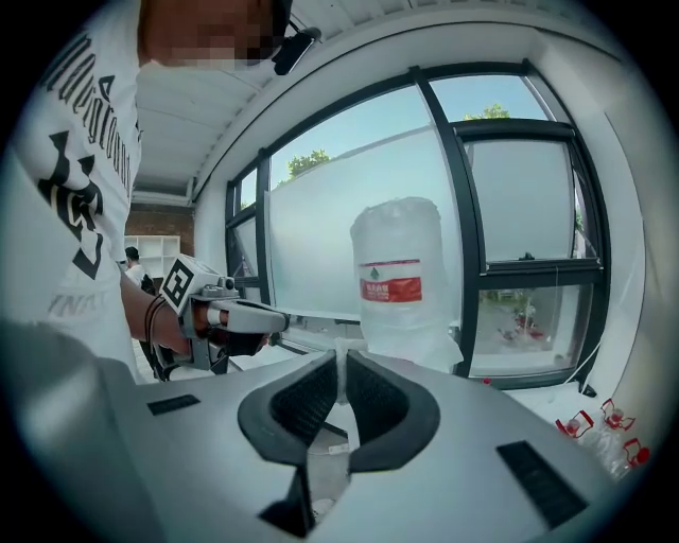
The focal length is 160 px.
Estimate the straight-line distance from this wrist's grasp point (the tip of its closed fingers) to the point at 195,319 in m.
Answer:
0.205

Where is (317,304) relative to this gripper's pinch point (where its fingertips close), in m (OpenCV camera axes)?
(-0.197, 0.217, 1.228)

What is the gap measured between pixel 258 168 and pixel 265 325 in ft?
6.719

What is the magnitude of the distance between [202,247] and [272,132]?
2020 mm

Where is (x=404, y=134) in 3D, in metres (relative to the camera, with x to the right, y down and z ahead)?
(0.418, -0.927, 0.834)

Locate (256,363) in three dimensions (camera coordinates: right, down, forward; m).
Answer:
(-0.863, 0.911, 1.385)

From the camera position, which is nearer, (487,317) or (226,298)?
(226,298)

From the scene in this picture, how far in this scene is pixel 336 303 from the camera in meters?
1.233

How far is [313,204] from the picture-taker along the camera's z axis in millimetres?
1260

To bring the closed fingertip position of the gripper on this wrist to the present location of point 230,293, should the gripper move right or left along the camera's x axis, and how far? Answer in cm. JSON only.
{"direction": "left", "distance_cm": 17.4}

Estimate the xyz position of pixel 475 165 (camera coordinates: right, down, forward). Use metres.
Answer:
(0.761, -0.610, 0.654)

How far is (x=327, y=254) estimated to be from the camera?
4.039 ft

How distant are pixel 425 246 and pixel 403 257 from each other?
0.205 ft

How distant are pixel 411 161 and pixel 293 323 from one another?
5.704ft

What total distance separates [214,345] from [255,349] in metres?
0.061

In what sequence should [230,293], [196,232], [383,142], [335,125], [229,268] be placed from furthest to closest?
[196,232] → [229,268] → [335,125] → [383,142] → [230,293]

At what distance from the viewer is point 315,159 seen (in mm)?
1232

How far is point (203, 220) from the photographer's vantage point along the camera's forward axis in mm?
2041

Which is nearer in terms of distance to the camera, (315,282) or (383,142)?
(383,142)

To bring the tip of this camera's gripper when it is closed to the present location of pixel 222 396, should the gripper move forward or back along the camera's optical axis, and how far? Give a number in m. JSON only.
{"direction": "back", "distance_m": 0.065}

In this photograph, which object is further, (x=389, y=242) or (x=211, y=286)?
(x=389, y=242)

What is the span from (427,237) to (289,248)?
1311 millimetres

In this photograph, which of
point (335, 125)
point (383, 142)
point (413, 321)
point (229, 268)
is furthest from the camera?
point (229, 268)

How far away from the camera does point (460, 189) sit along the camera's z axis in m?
0.657

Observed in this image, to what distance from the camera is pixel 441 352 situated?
0.344 meters

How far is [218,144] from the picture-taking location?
1.463 m

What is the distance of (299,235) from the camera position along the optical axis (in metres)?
1.371
